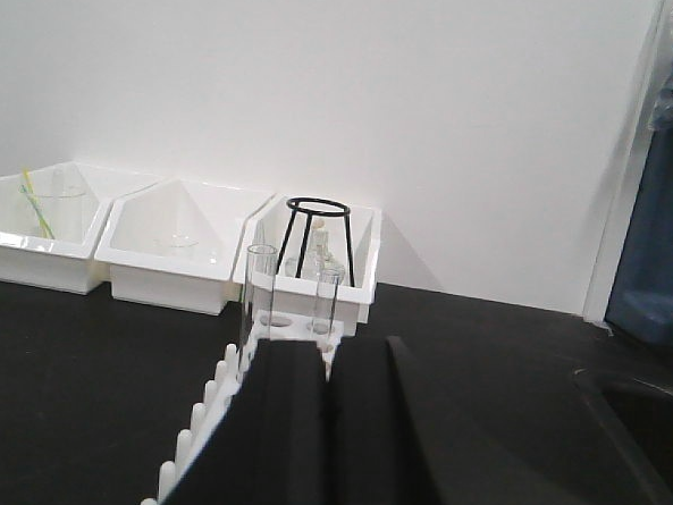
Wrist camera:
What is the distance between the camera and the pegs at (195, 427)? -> 38.8cm.
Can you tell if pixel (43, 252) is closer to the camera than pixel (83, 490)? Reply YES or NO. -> NO.
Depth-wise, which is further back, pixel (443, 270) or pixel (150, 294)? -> Pixel (443, 270).
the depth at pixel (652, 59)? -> 71.9cm.
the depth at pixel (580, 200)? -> 78.8cm.
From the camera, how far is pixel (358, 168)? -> 80.0cm.
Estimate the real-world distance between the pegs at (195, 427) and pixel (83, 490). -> 7.8cm.
